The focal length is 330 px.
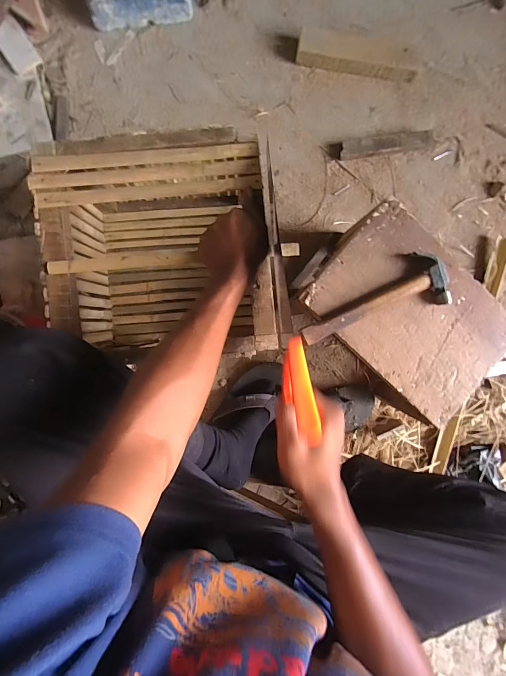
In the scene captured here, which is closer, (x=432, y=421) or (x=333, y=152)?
(x=432, y=421)

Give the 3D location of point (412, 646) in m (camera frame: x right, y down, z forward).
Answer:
(0.153, 0.296, 0.313)

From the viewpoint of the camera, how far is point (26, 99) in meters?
0.689

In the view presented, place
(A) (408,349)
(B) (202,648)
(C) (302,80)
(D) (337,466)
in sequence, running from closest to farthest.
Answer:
(B) (202,648), (D) (337,466), (A) (408,349), (C) (302,80)

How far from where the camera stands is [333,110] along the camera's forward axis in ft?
2.399

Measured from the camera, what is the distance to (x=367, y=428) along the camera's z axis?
76.0 centimetres

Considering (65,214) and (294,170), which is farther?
(294,170)

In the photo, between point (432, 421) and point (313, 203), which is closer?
point (432, 421)

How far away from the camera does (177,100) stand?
0.710 meters

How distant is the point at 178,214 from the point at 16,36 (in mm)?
493

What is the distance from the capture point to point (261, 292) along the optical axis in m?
0.465

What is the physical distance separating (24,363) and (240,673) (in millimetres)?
297

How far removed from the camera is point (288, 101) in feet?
2.366

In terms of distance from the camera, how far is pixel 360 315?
50.5 centimetres

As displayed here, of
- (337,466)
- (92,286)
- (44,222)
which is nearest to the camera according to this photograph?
(337,466)

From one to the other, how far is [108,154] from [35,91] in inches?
17.34

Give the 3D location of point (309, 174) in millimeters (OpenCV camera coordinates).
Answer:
(127, -366, 730)

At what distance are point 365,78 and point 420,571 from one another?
3.128ft

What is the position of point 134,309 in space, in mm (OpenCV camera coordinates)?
(-254, -61, 696)

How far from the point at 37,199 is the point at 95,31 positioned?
53.6 centimetres

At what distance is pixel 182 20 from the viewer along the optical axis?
695 millimetres

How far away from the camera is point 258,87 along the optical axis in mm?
718

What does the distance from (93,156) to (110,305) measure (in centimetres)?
29.6
